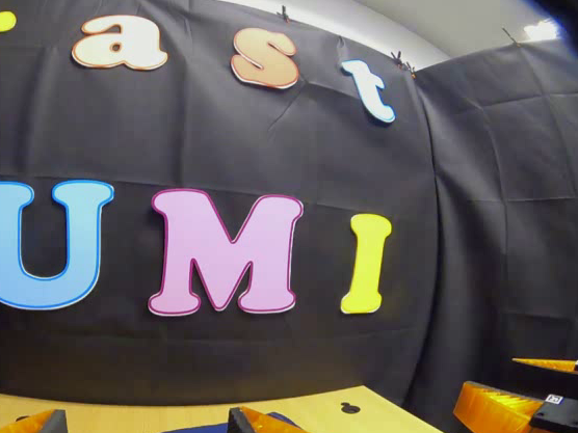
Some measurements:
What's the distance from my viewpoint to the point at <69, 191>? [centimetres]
About 57.6 centimetres.
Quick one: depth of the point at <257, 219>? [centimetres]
Close to 77.5 centimetres.
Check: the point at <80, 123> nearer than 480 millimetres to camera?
no
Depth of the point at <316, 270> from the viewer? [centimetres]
It's 84.8 centimetres away.
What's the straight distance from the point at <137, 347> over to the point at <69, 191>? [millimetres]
Around 427 millimetres, point to point.
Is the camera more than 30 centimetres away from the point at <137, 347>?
yes
